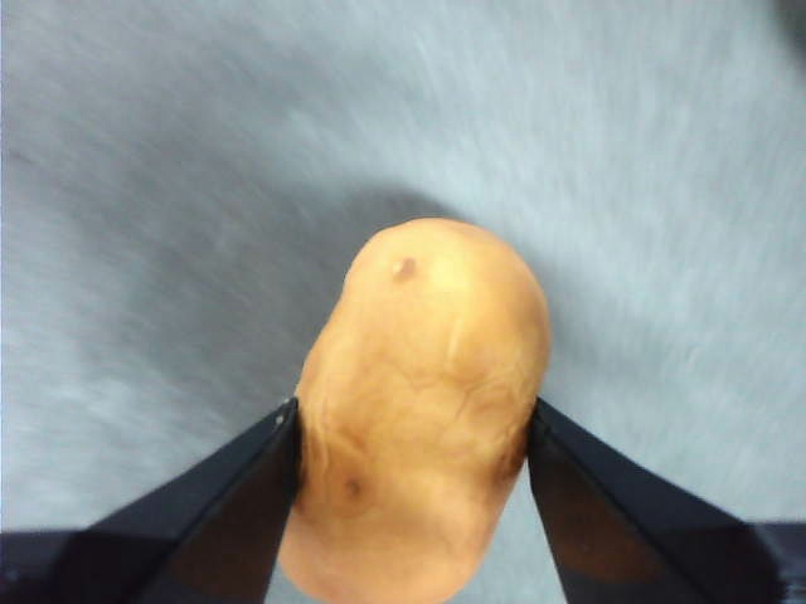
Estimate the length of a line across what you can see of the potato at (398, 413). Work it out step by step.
True span ~ 5.1 cm
Edges: (296, 389), (526, 444)
Span in the image = sqrt((526 - 296)**2 + (444 - 389)**2) = 236 px
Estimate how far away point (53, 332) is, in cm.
20.2
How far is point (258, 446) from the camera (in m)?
0.106
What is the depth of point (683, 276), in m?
0.168
